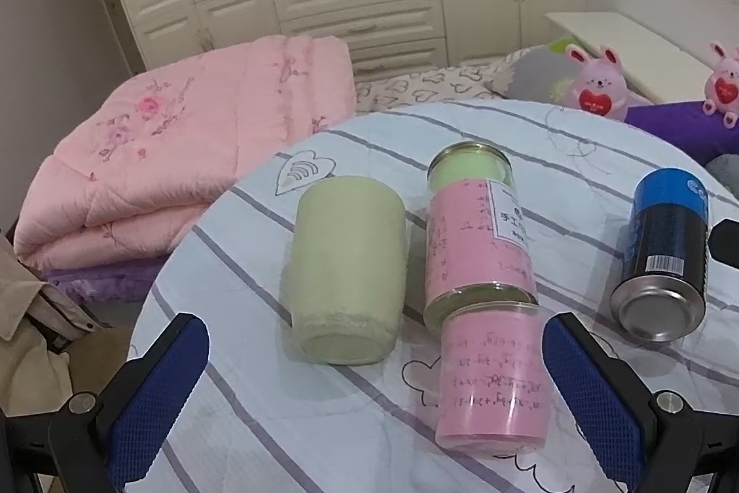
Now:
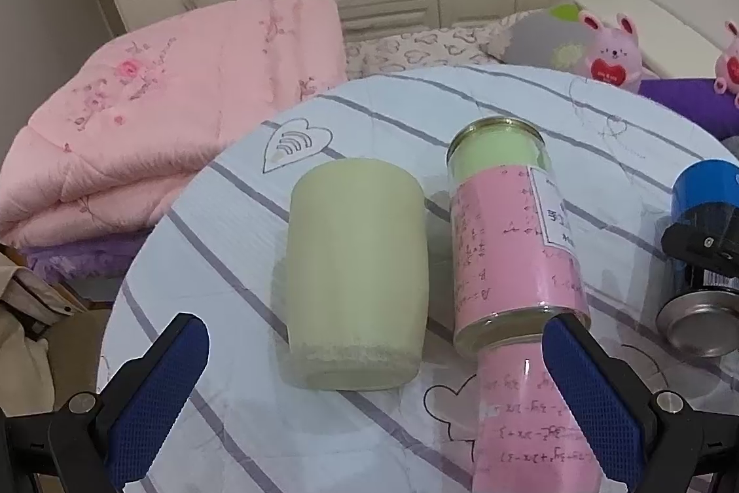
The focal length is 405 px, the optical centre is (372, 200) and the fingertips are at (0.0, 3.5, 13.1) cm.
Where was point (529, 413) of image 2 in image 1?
[475, 365]
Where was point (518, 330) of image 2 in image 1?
[470, 301]
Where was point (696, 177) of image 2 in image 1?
[651, 184]
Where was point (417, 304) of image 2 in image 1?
[395, 291]
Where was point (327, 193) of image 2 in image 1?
[323, 202]
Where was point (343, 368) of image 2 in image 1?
[330, 333]
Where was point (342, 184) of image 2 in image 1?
[335, 196]
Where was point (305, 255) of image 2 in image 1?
[304, 251]
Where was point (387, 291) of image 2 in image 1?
[367, 275]
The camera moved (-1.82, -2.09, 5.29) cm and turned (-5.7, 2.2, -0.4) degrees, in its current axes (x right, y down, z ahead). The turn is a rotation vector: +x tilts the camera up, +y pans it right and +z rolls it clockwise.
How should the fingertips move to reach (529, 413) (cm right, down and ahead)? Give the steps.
Match in image 1: (475, 365)
Lens distortion: too large to triangulate
Depth ≈ 13.0 cm
Right of the camera ≈ 6.0 cm
Down from the camera ≈ 8.1 cm
Offset = (right, down, depth) - fingertips = (6.0, 8.1, 13.0) - (0.0, 3.5, 13.1) = (6.0, 4.6, -0.1) cm
Would closing now pinch that exact spot? no
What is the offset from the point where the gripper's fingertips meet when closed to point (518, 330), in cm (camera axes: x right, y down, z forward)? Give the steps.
Match in image 1: (470, 301)
Lens distortion: too large to triangulate
Depth ≈ 15.3 cm
Right of the camera ≈ 6.0 cm
Down from the camera ≈ 5.3 cm
Offset = (right, down, depth) - fingertips = (6.0, 5.3, 15.3) - (0.0, 3.5, 13.1) = (6.0, 1.8, 2.2) cm
Would closing now pinch that exact spot? no
